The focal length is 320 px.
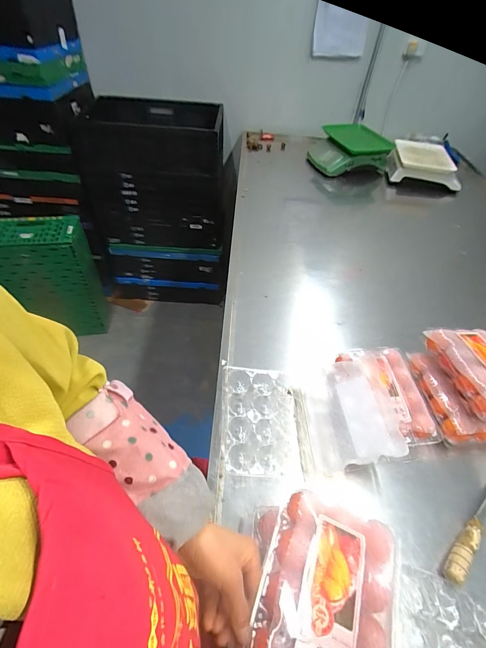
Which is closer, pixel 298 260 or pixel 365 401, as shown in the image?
pixel 365 401

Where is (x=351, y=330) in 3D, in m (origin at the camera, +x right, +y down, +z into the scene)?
(0.264, 0.016, 0.772)

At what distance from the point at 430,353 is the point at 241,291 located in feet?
1.472

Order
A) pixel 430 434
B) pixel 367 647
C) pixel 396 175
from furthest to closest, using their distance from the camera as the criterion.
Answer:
pixel 396 175, pixel 430 434, pixel 367 647

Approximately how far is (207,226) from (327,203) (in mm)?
584

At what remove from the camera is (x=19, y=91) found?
3.581 feet

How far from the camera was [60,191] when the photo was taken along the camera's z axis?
4.535 feet

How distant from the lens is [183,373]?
63.36 inches

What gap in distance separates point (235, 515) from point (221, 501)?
29mm

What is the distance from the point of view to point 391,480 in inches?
21.10

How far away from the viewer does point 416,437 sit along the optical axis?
1.811 feet

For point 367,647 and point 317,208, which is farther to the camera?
point 317,208

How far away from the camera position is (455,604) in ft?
1.396

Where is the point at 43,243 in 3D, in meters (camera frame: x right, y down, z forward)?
(-0.808, -0.325, 1.286)

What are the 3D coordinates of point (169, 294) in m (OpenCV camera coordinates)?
(-0.433, -0.177, 1.878)

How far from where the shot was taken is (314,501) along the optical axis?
15.87 inches

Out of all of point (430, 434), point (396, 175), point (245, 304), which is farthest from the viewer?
point (396, 175)

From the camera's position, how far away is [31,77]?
103.0cm

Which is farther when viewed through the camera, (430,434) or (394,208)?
(394,208)

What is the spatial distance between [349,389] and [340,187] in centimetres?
103.3

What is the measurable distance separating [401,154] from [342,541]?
1.484m

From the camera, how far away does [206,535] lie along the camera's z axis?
1.138 feet

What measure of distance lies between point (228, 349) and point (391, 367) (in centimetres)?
32.9
